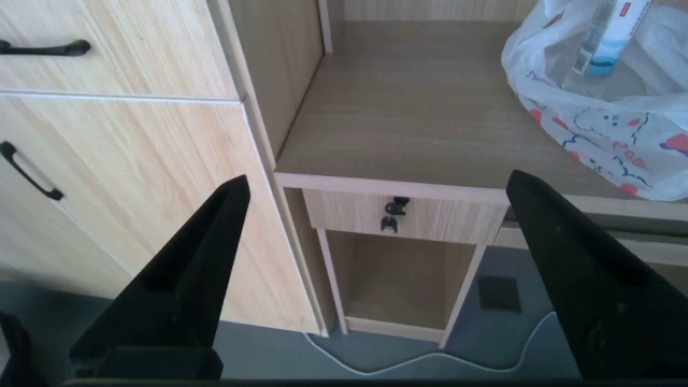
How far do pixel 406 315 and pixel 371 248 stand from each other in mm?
209

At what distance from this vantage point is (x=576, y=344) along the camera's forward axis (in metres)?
0.094

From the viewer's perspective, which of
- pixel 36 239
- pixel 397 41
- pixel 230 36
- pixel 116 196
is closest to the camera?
pixel 230 36

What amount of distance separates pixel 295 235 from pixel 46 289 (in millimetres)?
1019

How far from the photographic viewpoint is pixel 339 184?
464 mm

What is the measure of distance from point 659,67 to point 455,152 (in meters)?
0.306

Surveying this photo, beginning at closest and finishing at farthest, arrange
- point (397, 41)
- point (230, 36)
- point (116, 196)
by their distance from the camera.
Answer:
point (230, 36)
point (116, 196)
point (397, 41)

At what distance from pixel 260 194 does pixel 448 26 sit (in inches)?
19.59

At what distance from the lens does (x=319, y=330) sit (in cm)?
89.5

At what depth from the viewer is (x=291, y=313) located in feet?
2.752

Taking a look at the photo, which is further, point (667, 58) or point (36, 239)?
point (36, 239)

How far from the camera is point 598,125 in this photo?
0.413m

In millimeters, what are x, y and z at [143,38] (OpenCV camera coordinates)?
(-202, -165, 349)

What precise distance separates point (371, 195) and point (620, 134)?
0.975ft

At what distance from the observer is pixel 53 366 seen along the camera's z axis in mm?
977

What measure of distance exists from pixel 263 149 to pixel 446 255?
658mm

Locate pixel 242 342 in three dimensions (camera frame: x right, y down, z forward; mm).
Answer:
(-288, 394, 991)

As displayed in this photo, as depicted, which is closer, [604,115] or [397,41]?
[604,115]

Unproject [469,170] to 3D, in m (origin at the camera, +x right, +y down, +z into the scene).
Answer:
(0.159, -0.041, 0.451)

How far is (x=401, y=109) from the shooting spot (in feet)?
1.759

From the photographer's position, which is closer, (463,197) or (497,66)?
(463,197)

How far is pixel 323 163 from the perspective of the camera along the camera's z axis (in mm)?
474

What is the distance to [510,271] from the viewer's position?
40.67 inches
